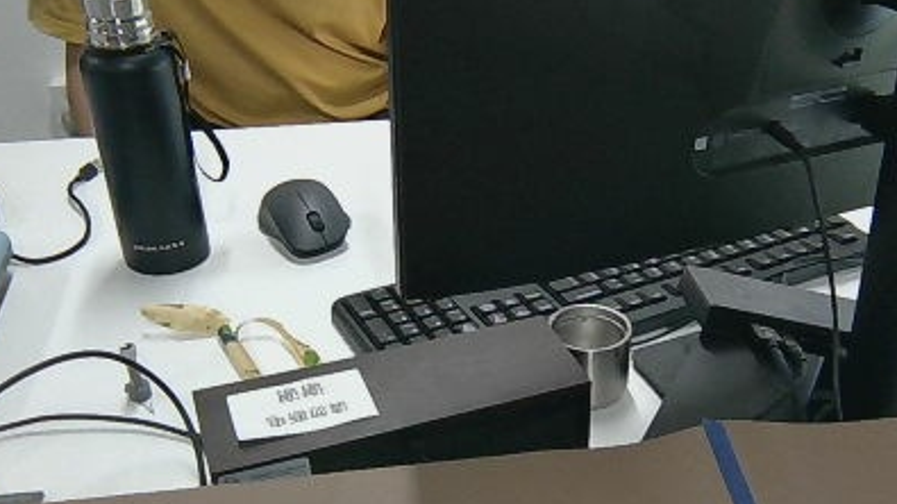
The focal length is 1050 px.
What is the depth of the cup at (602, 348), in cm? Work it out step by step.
Real size ≈ 6.7 cm
Edges: (580, 304), (624, 391)
Apparent size = √((624 − 580)² + (391 − 304)²) = 97 px
Distance from the camera = focal length × real size / apparent size = 1050 × 6.7 / 97 = 72.5 cm
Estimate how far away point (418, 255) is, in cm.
56.5
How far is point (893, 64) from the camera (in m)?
0.614
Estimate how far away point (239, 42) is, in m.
1.401
